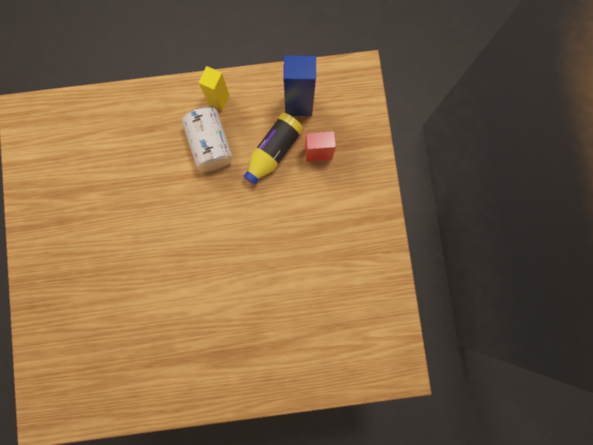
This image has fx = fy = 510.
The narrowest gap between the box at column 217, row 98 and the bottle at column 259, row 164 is 11.0 cm.
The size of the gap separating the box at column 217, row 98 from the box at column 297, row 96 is 11.6 cm.
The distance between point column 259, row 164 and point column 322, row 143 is 13.2 cm.
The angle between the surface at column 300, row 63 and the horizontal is 0 deg.
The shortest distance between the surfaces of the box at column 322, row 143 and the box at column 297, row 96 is 6.3 cm.
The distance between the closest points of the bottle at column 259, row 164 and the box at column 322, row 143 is 1.9 cm.
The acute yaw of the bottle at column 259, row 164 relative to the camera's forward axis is 34 deg.
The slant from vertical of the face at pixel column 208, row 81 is 89 deg.
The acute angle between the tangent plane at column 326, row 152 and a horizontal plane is 90 deg.
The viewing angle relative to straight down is 7 deg.
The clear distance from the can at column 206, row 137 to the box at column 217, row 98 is 1.3 cm.
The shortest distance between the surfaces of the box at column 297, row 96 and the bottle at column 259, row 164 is 0.8 cm.
